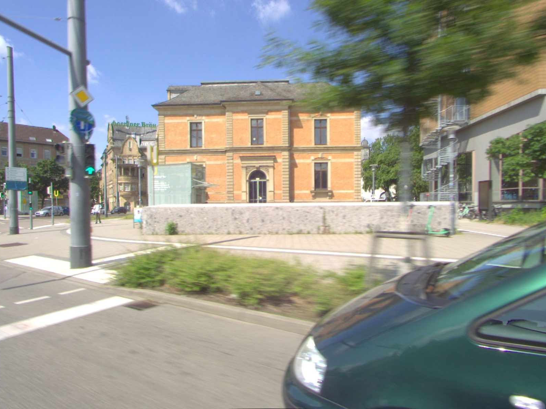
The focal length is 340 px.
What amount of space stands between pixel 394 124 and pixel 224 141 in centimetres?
2999

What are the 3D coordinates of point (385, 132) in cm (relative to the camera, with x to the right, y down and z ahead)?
(165, -102, 498)

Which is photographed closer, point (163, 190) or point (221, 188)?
point (163, 190)

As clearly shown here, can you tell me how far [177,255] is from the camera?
7325 millimetres

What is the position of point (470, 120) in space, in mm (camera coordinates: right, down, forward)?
(2723, -1113, 4674)

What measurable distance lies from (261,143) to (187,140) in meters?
8.79

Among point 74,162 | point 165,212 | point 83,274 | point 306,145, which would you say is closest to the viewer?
point 83,274

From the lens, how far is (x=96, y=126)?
29.4 ft

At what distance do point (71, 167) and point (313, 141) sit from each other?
26.3 metres

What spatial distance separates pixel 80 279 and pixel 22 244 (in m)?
9.12

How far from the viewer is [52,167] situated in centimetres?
6920

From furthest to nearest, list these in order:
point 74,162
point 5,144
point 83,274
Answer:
point 5,144
point 74,162
point 83,274

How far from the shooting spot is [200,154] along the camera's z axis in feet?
109

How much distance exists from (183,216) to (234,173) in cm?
1671

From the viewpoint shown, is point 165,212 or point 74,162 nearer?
point 74,162

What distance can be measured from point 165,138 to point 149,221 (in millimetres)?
19168

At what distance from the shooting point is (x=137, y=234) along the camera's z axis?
16584mm

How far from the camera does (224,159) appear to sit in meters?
33.3

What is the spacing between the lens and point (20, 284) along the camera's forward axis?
6.82m

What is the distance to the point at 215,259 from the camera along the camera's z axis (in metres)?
6.01

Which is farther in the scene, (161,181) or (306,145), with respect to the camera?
(306,145)

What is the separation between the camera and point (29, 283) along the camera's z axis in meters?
6.89

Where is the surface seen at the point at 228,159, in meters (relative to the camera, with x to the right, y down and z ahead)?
(-4.33, -4.17, 32.40)
